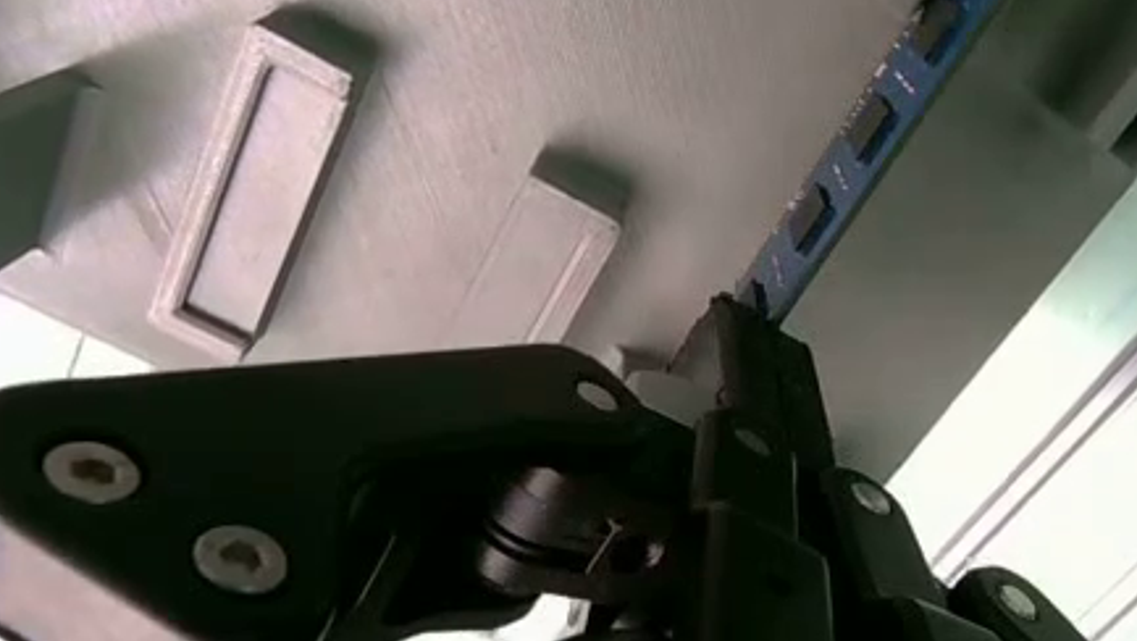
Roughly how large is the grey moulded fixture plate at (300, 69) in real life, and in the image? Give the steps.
Physical size: about 5.9 cm
Edges: (194, 342), (321, 16)
Apparent size = sqrt((321 - 194)^2 + (342 - 16)^2) = 350 px
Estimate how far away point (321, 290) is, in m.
0.188
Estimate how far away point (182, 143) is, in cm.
17.5
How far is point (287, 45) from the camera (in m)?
0.155
